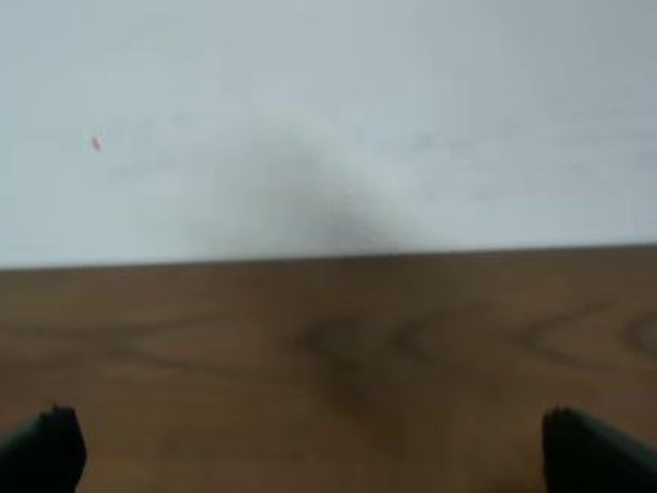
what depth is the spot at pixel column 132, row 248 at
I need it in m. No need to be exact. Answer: 0.53 metres
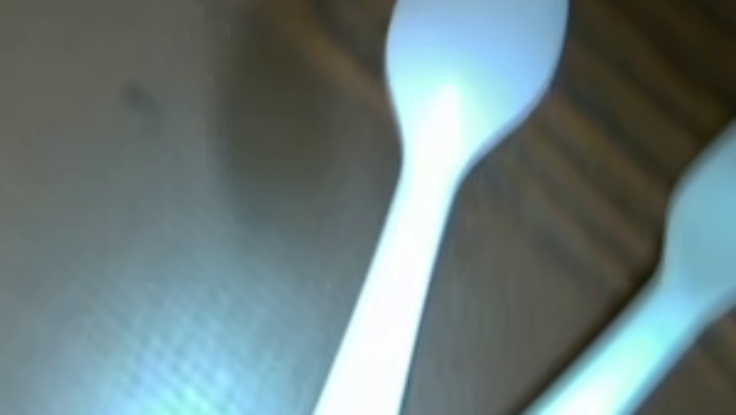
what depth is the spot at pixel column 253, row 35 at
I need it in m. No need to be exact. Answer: 0.18 metres
